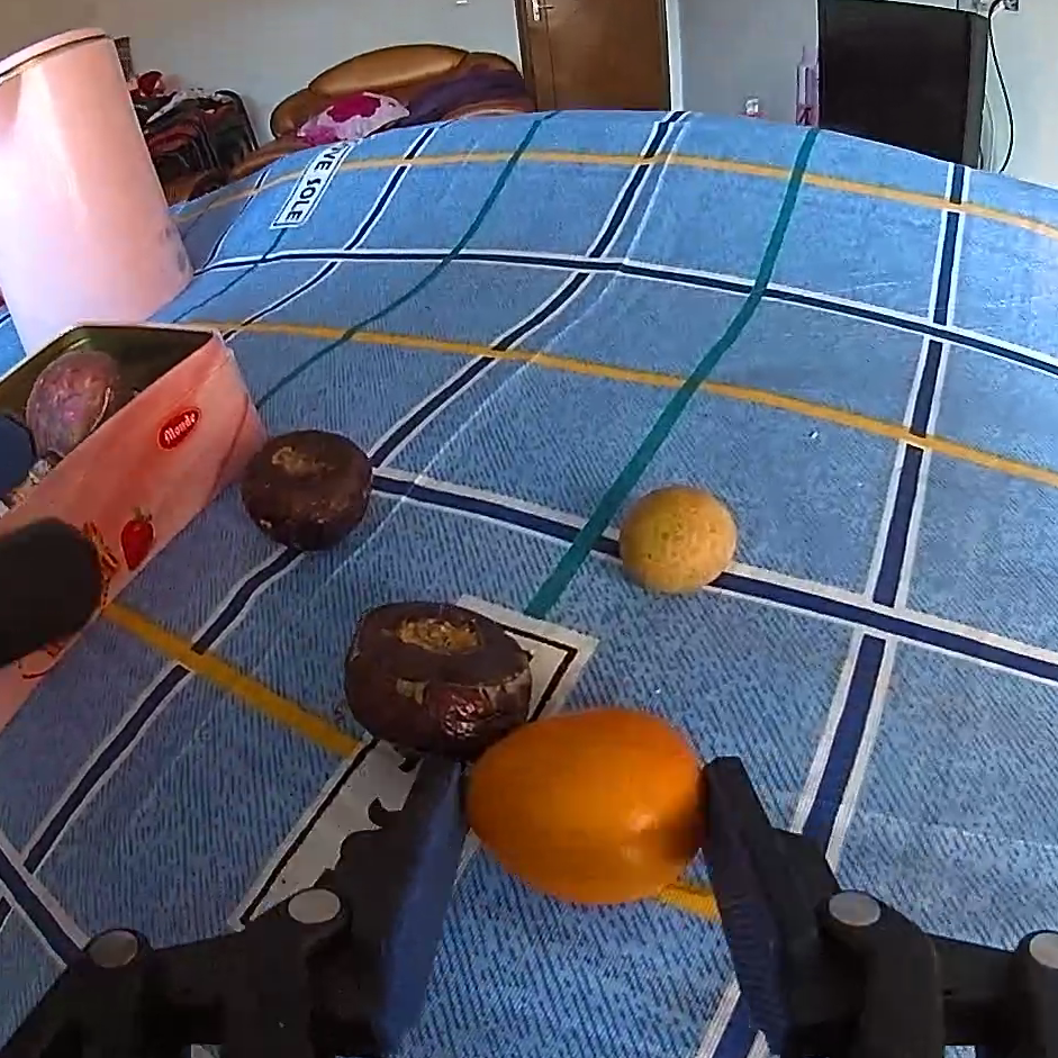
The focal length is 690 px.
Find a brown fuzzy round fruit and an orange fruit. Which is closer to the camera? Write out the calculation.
Brown fuzzy round fruit: at (434, 677), depth ≈ 12.6 cm
Orange fruit: at (584, 804), depth ≈ 10.3 cm
Depths: 10.3 < 12.6
Answer: orange fruit
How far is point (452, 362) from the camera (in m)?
0.25
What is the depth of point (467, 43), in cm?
304.0
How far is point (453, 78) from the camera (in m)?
2.78
